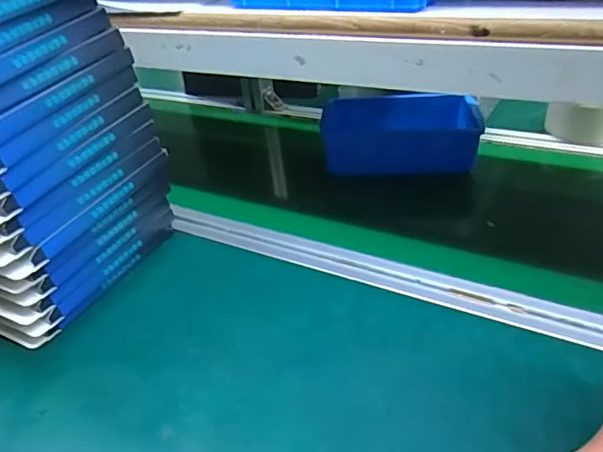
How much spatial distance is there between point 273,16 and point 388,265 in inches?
10.14

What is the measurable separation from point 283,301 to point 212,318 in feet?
0.221

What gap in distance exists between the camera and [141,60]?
485 mm

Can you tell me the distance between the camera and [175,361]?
40.9 cm

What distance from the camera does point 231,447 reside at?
344 millimetres

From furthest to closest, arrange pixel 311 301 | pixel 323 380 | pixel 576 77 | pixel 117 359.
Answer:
1. pixel 311 301
2. pixel 117 359
3. pixel 323 380
4. pixel 576 77

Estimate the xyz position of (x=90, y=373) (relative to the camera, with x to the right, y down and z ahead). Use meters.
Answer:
(-0.174, 0.122, 0.409)

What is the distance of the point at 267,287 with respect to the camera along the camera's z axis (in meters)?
0.483

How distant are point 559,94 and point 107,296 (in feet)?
1.402

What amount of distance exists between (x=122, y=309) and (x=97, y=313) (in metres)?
0.024

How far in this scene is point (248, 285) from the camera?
1.590 ft

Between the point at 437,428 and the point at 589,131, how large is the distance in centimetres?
49.8

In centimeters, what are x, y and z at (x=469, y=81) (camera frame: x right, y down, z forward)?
(12.2, -10.5, 36.0)

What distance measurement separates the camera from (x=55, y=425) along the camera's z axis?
374mm

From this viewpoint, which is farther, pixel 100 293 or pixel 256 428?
pixel 100 293

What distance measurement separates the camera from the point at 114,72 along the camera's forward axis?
44.7 cm

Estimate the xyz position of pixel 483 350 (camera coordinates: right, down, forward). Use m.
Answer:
(0.147, 0.100, 0.400)

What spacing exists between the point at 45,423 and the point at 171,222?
0.245m

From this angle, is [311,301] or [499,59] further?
[311,301]

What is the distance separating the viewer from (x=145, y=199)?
0.508m

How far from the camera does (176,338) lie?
430 mm

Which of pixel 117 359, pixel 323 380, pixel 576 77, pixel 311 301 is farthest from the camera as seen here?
pixel 311 301

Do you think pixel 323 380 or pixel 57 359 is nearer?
pixel 323 380
